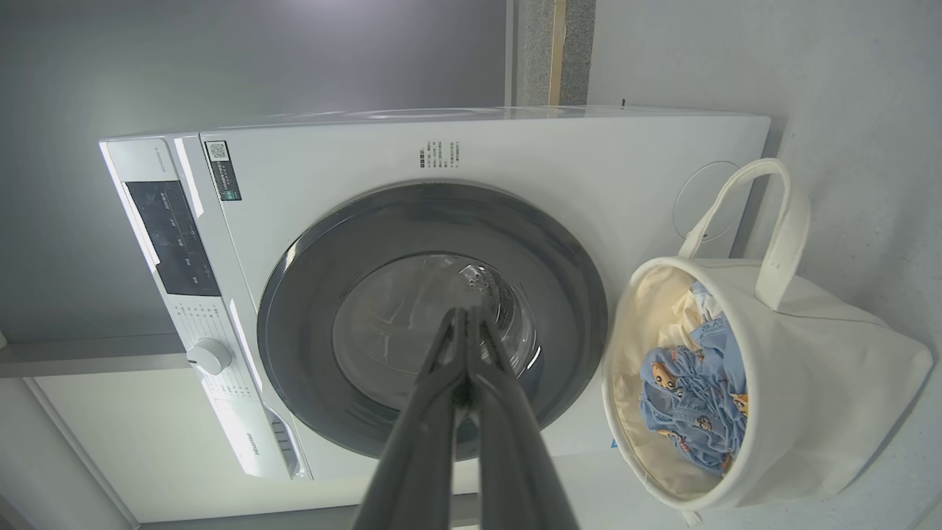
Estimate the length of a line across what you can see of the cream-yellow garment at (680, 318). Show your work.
True size ≈ 6.6 cm
Endpoints: (678, 345), (683, 296)
Size in the image = √((683 − 678)² + (345 − 296)²) = 49 px
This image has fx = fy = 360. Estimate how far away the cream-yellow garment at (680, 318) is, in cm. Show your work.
Depth = focal length × true size ÷ size in the image = 360 × 6.6 ÷ 49 = 48.5 cm
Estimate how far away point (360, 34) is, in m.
1.19
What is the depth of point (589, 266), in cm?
45.3
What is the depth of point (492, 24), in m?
1.22
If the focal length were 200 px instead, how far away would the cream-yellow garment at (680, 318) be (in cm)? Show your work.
Depth = focal length × true size ÷ size in the image = 200 × 6.6 ÷ 49 = 26.9 cm
